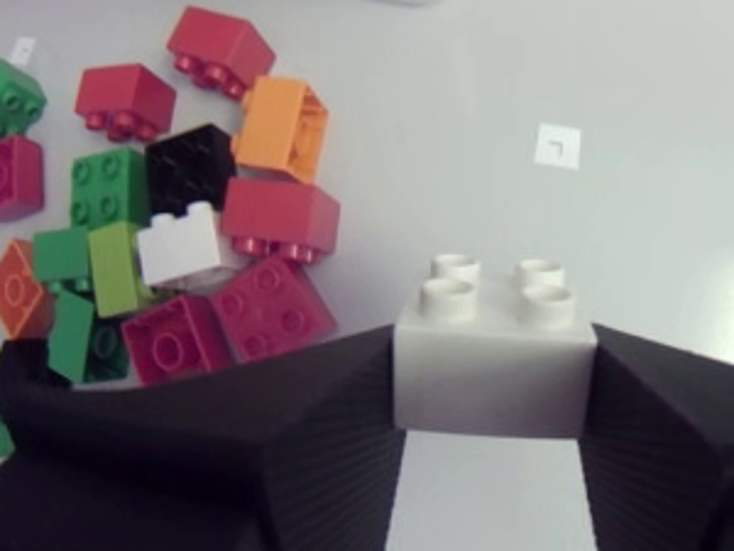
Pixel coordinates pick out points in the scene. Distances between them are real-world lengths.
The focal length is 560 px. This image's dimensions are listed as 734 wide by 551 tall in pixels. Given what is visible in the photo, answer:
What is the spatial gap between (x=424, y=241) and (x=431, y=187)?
2.0cm

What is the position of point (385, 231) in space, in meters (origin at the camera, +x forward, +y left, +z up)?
(0.201, -0.007, 0.016)

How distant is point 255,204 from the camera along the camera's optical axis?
17.8cm

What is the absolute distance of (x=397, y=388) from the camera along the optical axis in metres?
0.09

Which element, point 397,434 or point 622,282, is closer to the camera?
point 397,434

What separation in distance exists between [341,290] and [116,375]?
0.10m

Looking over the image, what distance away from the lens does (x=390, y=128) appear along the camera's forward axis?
0.20 m

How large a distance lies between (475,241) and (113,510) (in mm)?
164

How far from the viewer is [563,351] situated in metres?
0.08

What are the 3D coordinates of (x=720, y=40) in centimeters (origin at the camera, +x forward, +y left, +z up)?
(17.8, -14.1, 9.4)

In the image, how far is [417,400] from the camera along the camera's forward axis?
0.09 m

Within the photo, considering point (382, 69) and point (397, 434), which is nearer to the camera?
point (397, 434)

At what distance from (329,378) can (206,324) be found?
0.460ft

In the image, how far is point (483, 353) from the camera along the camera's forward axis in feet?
0.27

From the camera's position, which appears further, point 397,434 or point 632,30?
point 632,30

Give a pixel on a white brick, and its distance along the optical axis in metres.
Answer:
(500,390), 0.082 metres

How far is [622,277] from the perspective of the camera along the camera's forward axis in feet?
0.60

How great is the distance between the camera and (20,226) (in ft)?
0.78
